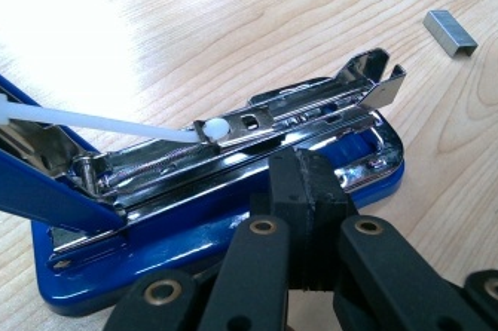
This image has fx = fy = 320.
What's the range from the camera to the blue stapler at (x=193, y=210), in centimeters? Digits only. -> 10
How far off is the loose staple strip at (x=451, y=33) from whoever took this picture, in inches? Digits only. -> 7
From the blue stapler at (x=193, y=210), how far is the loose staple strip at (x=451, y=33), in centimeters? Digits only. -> 18
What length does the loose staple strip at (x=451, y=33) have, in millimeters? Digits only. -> 37
